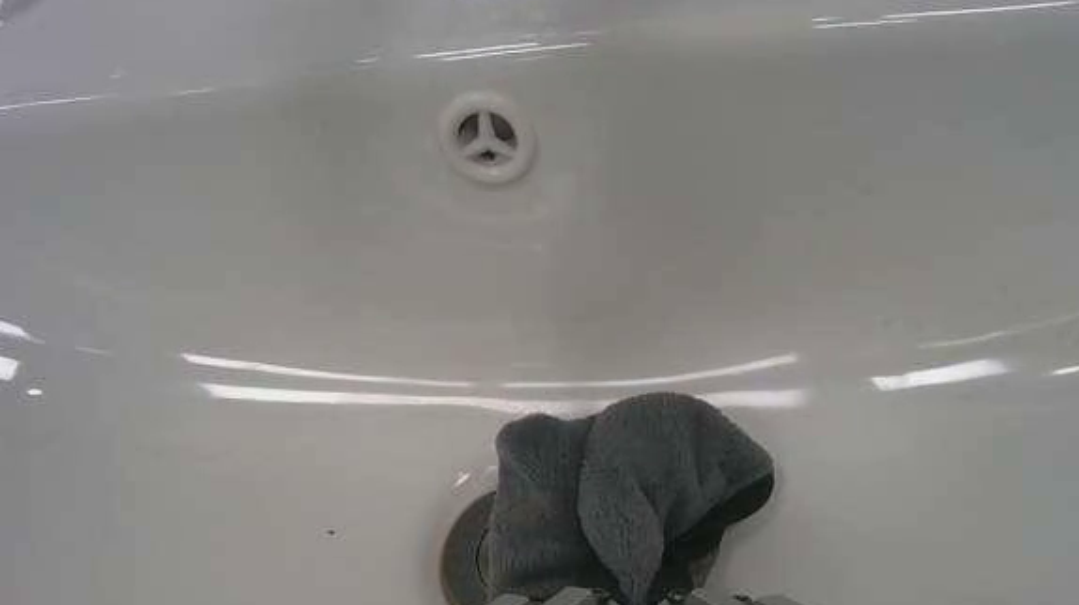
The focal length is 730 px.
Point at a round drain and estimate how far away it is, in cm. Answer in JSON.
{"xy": [485, 138], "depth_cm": 21.8}
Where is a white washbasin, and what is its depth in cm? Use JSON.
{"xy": [871, 200], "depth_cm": 21.7}
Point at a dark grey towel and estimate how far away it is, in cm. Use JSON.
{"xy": [615, 500], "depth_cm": 18.6}
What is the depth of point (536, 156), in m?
0.221
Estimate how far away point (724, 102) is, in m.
0.205
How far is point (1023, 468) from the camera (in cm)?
22.9
